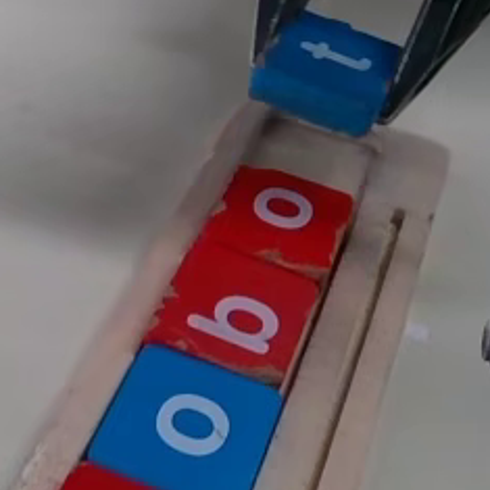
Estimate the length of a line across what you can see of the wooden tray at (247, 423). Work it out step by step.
Real size ≈ 6.0 cm
Edge pixels: (89, 351), (360, 475)
Apparent size = √((360 - 89)² + (475 - 351)²) = 298 px
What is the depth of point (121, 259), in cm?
19.9
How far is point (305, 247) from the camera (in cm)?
19.2
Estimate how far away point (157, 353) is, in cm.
17.0
